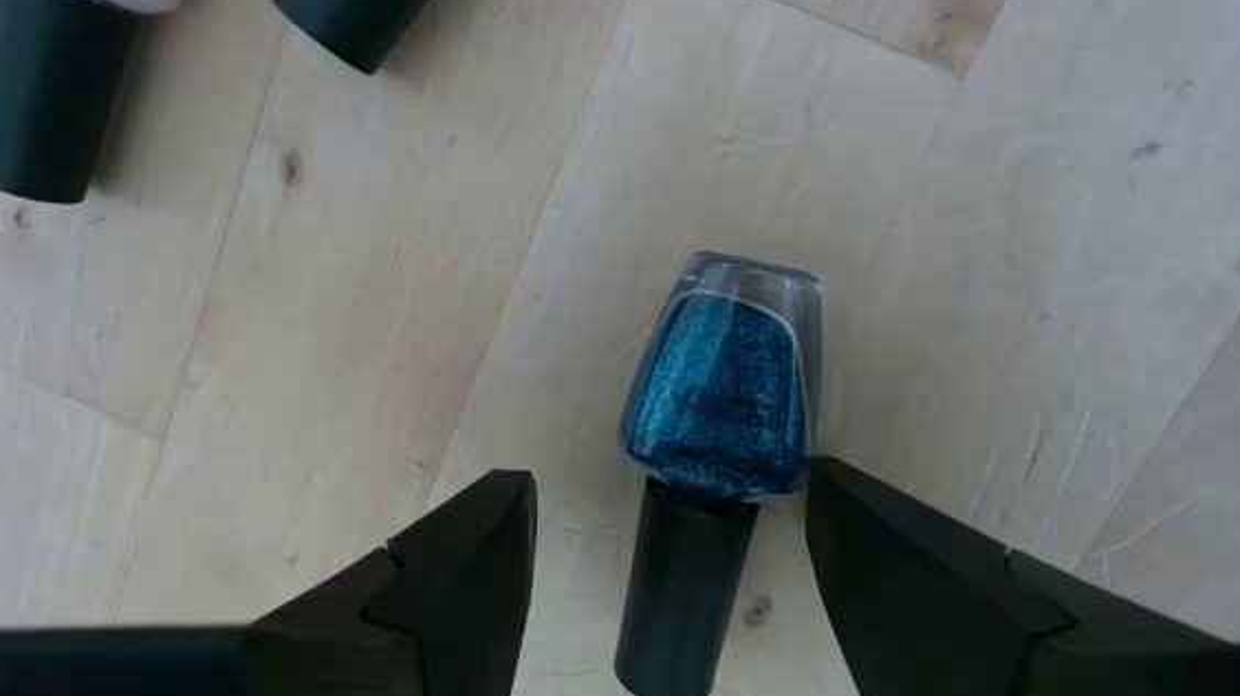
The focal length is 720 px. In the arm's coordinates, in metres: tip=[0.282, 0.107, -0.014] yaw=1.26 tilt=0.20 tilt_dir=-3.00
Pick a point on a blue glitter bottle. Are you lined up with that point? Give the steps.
Blue glitter bottle: at (716, 404)
Spot straight below the gripper: (671, 482)
Error right in the picture ≈ 0.006 m
Error up in the picture ≈ 0.017 m
Picture right, in the arm's axes = (cos(yaw), sin(yaw)) = (cos(1.26), sin(1.26)) = (0.306, 0.952)
Picture up, in the arm's axes = (-sin(yaw), cos(yaw)) = (-0.952, 0.306)
Move = error right × picture right + error up × picture up = 0.006 × (0.306, 0.952) + 0.017 × (-0.952, 0.306) = (-0.014, 0.011) m
Target = tip + move = (0.282, 0.107) + (-0.014, 0.011) = (0.268, 0.118) m
Length of the move = √((-0.014)² + 0.011²) = 0.018 m
Lined up (within 0.02 m)? 0.018 < 0.02, so yes
